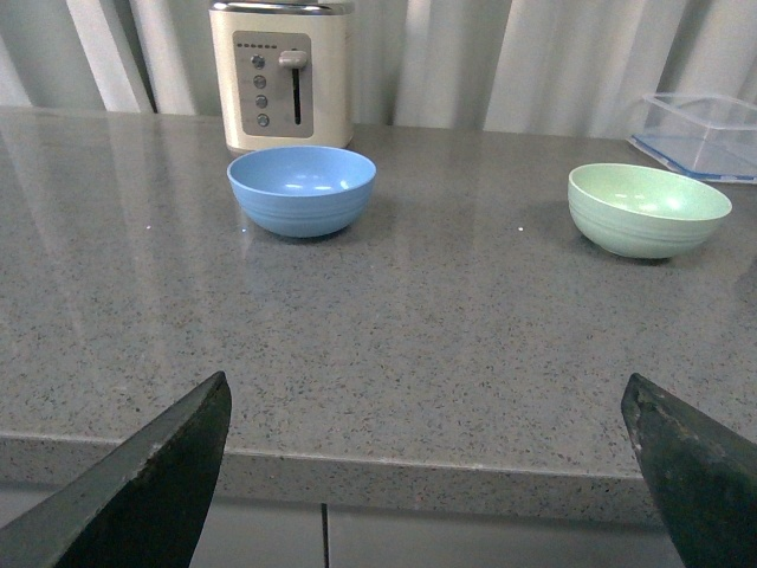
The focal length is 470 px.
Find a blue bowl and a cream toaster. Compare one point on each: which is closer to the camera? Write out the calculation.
Blue bowl: pixel (311, 201), depth ≈ 37.3 cm
Cream toaster: pixel (282, 52), depth ≈ 50.5 cm
Compare the depths: 37.3 < 50.5
Closer to the camera: blue bowl
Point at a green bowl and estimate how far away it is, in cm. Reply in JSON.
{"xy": [619, 212], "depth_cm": 38.1}
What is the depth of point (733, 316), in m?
0.354
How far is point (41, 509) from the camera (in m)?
0.062
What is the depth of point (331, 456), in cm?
23.6
